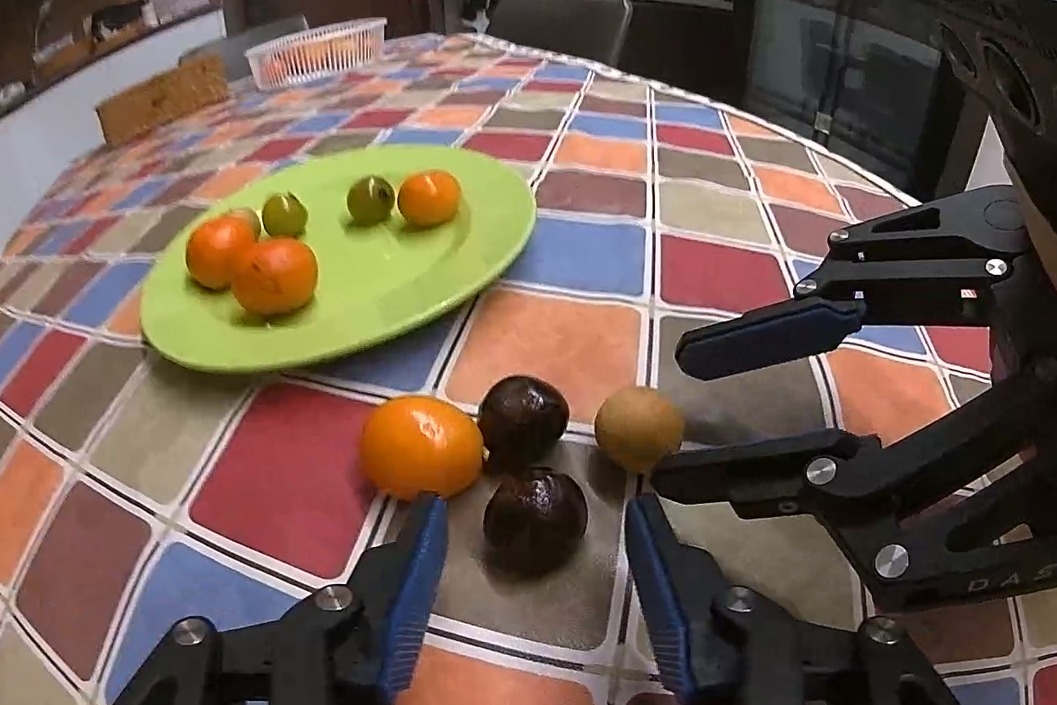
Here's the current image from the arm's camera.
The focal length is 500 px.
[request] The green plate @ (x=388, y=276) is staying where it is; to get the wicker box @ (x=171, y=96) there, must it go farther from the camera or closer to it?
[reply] closer
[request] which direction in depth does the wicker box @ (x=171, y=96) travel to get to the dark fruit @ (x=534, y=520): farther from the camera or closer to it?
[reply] closer
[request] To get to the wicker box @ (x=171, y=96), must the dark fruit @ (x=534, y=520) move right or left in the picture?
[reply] left
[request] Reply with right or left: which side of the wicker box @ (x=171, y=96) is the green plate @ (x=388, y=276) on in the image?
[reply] right
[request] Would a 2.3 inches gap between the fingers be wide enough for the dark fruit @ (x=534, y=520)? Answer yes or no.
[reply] yes
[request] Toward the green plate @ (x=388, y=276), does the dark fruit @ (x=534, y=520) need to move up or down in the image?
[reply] up
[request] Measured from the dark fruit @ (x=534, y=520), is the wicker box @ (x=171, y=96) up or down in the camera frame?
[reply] up
